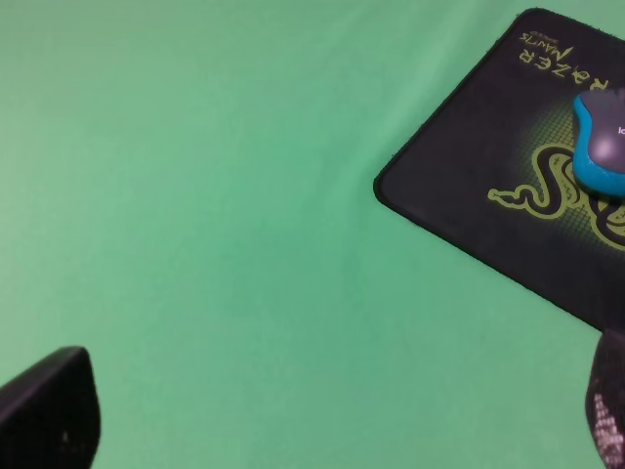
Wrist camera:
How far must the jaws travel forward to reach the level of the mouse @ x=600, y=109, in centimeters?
Around 32 cm forward.
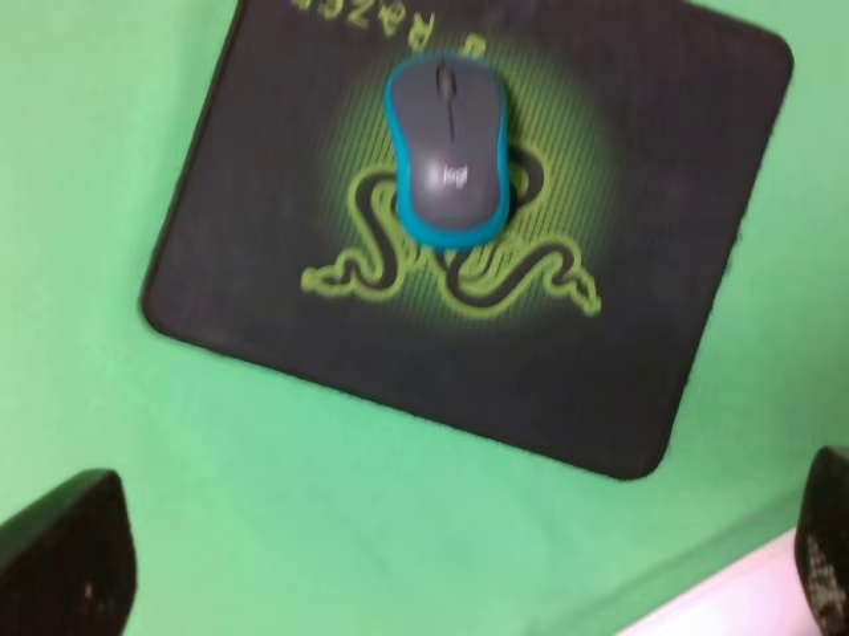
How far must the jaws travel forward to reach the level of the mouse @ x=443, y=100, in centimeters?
Around 29 cm forward.
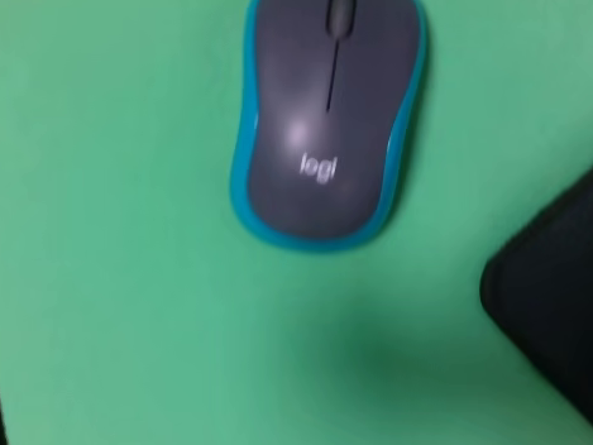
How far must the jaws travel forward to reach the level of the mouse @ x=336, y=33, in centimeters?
Around 14 cm forward.
